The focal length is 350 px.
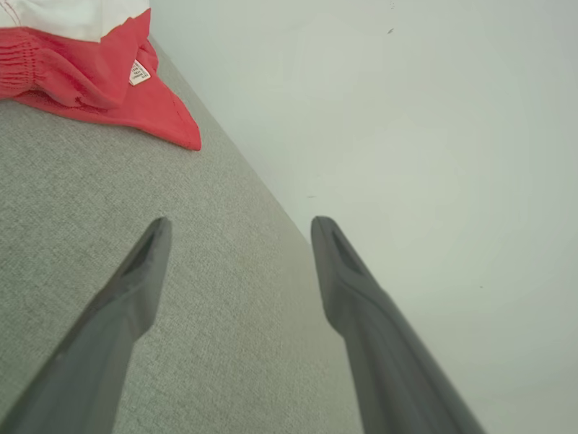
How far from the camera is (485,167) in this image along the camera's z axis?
65.0 cm

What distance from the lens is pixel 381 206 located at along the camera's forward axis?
681 millimetres

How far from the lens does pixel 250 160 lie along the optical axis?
2.039 feet

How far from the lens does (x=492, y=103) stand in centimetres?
59.0

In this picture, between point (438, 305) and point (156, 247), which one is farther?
point (438, 305)

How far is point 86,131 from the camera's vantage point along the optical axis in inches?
8.16

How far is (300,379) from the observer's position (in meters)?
0.309

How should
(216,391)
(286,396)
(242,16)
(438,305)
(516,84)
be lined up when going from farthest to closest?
(438,305) → (516,84) → (242,16) → (286,396) → (216,391)

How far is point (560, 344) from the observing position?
89.5 centimetres

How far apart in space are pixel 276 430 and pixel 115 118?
25.1 centimetres

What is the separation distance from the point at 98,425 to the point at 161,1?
57.5cm

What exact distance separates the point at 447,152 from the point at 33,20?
61.9 centimetres

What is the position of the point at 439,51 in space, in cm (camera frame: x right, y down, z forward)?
(22.2, -24.6, 54.7)

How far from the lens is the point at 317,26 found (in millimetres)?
516

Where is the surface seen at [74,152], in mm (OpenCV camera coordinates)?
(-129, -39, 192)

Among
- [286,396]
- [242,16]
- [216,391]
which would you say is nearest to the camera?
[216,391]

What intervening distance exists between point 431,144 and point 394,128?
0.072 meters

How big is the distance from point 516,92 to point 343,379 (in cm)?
51.3

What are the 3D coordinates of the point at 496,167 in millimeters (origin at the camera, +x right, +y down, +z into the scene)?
(356, -86, 649)

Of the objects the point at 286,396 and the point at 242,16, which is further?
the point at 242,16

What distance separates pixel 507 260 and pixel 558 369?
42.6cm

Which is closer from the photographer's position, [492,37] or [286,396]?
[286,396]

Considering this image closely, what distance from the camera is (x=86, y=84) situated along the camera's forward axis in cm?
18.6
